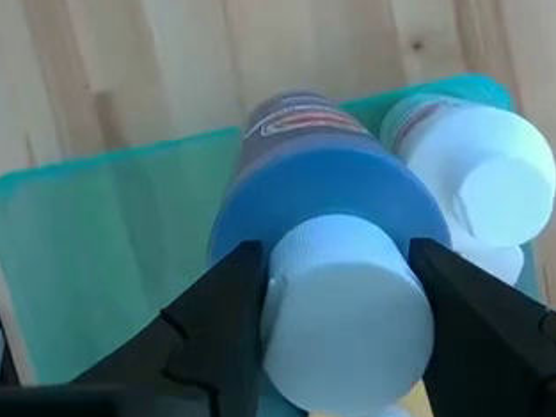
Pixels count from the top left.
1. Let's figure out how wide the white cap near (350, 334) is.
2.4 cm
2. What size is the white cap near (350, 334) along its longest edge?
3.3 cm
3. What's the distance between the white cap near (350, 334) and the green tray near (102, 219)?
28.4 cm
4. Estimate the distance between the camera and the green tray near (102, 219).
34.5 cm
